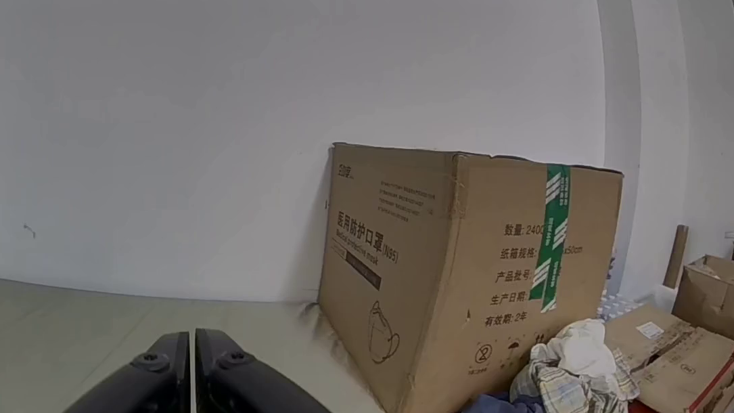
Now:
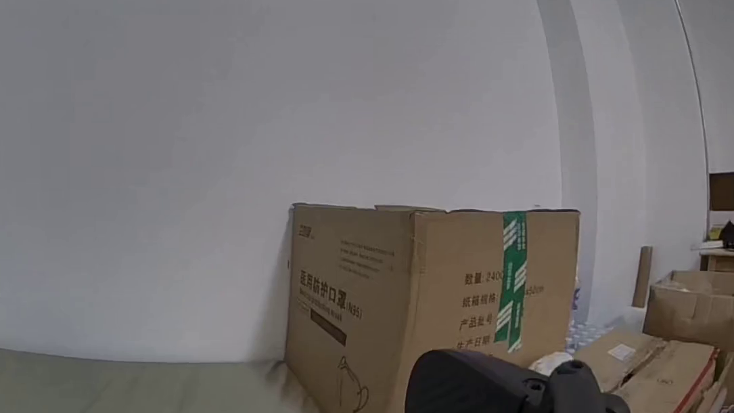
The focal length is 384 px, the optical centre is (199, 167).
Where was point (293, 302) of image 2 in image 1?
[329, 244]
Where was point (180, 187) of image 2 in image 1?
[218, 123]
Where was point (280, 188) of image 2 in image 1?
[320, 127]
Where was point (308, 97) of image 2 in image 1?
[351, 35]
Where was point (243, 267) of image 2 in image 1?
[280, 206]
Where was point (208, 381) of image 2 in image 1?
[241, 320]
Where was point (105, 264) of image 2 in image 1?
[142, 200]
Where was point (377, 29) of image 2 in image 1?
out of view
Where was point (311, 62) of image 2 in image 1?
out of view
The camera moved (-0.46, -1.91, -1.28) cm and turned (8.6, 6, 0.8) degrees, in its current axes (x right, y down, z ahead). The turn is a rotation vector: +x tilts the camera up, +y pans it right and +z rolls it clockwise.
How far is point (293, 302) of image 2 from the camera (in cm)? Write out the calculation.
In image 1: (329, 244)
Lens distortion: too large to triangulate
Depth ~ 109.2 cm
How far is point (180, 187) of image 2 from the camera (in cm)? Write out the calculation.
In image 1: (218, 123)
Lens distortion: small
With the camera's turn undone = (218, 123) rotated by (-8.6, -6, -0.8) degrees = (177, 181)
Disparity in y = 181 - 187 = -6 px, too small to triangulate
Depth ~ 114.0 cm
